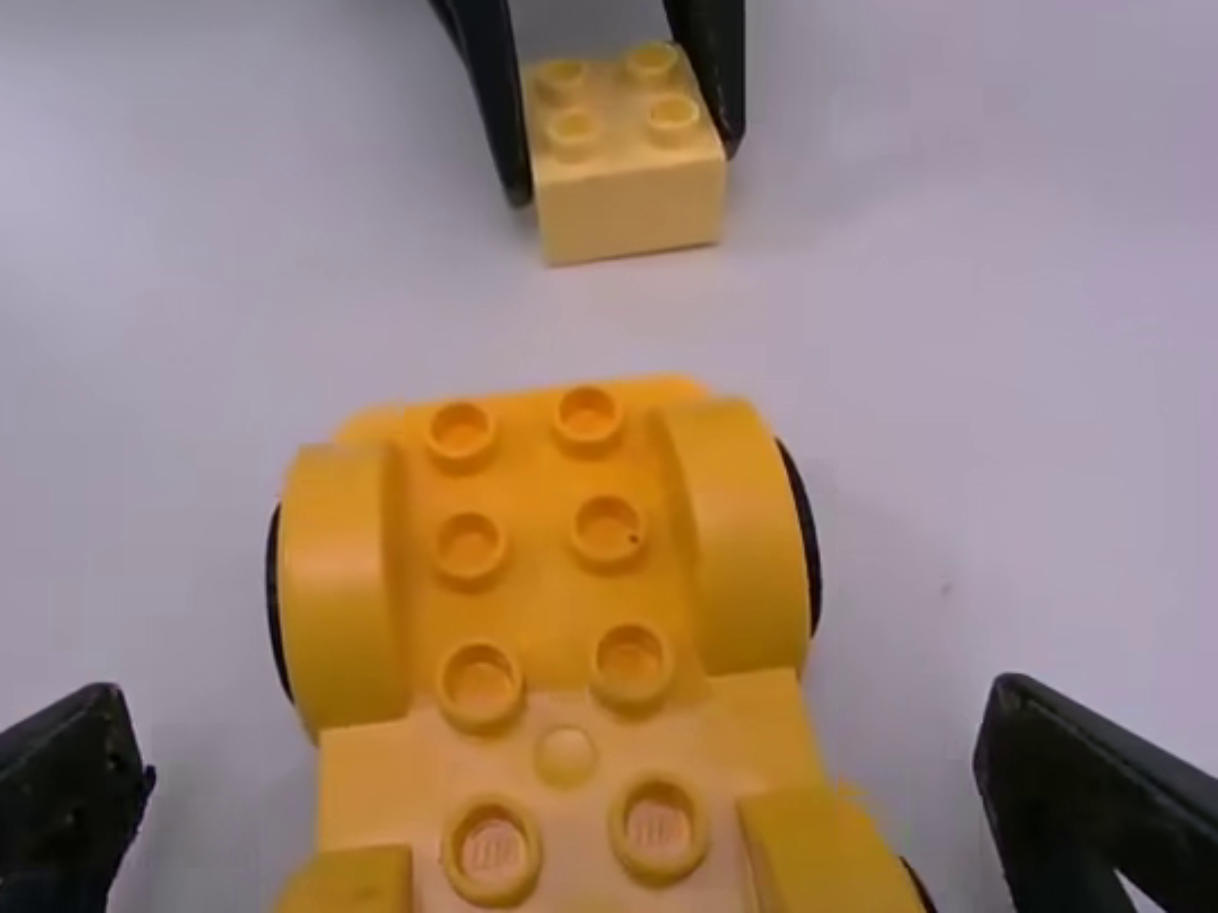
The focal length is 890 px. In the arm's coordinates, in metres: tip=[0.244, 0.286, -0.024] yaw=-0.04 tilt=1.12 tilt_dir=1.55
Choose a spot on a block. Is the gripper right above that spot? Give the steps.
Block: pixel (629, 204)
Going straight down, the gripper lands at: (558, 733)
Offset right in the image: about 0.013 m
Offset up in the image: about 0.088 m
Image right, in the arm's axes = (cos(yaw), sin(yaw)) = (cos(-0.04), sin(-0.04)) = (0.999, -0.040)
Image up, in the arm's axes = (-sin(yaw), cos(yaw)) = (0.040, 0.999)
Move = offset right * image right + offset up * image up = 0.013 * (0.999, -0.040) + 0.088 * (0.040, 0.999) = (0.017, 0.087) m
Goal = tip + move = (0.244, 0.286) + (0.017, 0.087) = (0.261, 0.373) m
Length of the move = sqrt(0.017^2 + 0.087^2) = 0.089 m
Lined up (within 0.02 m)? 0.089 >= 0.02, so no
